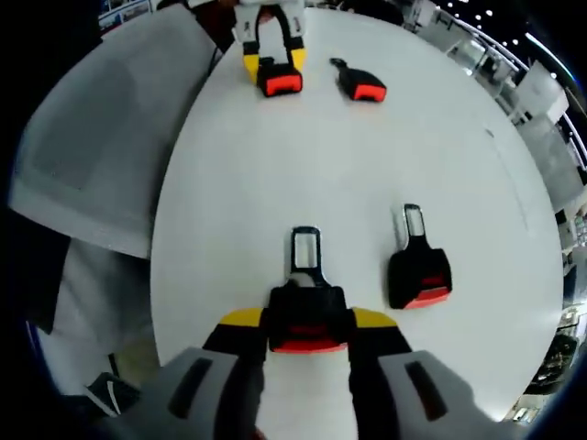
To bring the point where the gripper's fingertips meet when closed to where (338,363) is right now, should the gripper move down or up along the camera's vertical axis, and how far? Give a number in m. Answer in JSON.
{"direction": "down", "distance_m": 0.045}

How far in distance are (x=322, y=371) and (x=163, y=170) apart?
254mm

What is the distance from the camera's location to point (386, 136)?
195 mm

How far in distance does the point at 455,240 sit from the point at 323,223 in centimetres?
14.8

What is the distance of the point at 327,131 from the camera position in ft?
0.621

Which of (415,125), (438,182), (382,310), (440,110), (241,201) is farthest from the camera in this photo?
(440,110)

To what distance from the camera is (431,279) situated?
0.373 feet

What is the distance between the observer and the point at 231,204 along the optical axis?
0.509 ft

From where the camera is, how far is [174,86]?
18.4 centimetres

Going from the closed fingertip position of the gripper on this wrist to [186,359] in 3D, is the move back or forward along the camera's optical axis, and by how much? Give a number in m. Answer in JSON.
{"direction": "back", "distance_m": 0.076}

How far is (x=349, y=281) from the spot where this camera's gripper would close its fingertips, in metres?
0.041

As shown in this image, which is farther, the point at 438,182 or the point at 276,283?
the point at 438,182

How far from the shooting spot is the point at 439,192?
174 millimetres

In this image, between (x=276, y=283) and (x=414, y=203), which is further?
(x=414, y=203)

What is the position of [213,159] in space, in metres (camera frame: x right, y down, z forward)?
(-0.086, -0.065, 0.170)

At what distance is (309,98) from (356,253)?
19.6cm

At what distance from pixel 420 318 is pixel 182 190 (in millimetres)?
246

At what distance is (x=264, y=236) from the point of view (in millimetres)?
148

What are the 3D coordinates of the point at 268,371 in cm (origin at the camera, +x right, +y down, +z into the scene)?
(-2.4, 11.1, 11.4)

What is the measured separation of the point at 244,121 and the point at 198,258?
15.3cm

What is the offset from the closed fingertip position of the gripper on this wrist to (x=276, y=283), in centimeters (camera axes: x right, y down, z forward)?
(-2.1, -1.8, 1.2)

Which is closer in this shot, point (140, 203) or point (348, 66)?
point (140, 203)

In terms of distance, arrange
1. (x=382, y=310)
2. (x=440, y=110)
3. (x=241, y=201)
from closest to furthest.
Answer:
(x=382, y=310), (x=241, y=201), (x=440, y=110)

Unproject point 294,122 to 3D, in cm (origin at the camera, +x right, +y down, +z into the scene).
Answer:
(-0.6, -11.1, 19.1)

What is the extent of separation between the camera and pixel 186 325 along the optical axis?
0.120 meters

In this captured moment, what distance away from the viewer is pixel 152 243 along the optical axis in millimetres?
139

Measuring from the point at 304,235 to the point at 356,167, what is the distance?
0.084 metres
